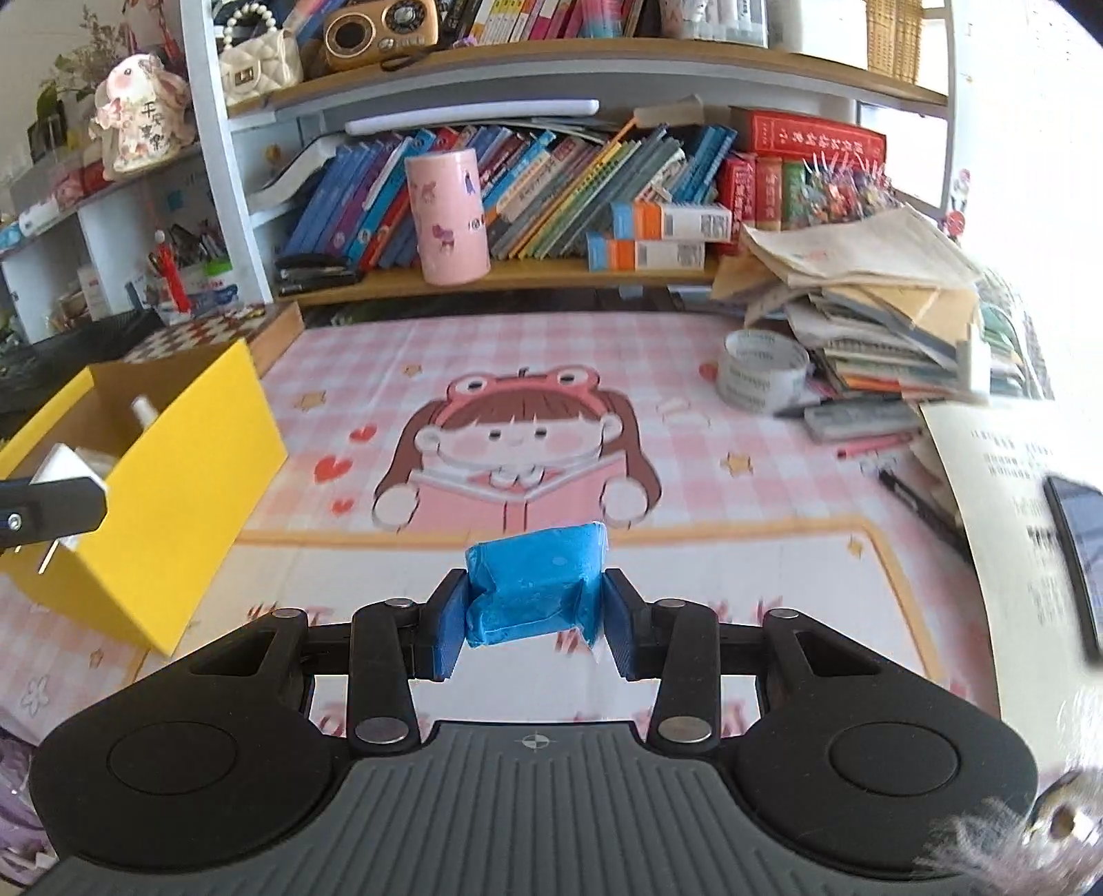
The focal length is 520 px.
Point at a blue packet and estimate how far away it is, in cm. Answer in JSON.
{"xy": [538, 583], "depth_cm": 12.2}
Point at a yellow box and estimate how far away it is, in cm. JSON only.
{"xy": [185, 483], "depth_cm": 28.5}
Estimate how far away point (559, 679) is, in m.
0.248
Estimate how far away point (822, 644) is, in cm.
7.2
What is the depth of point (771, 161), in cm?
55.4
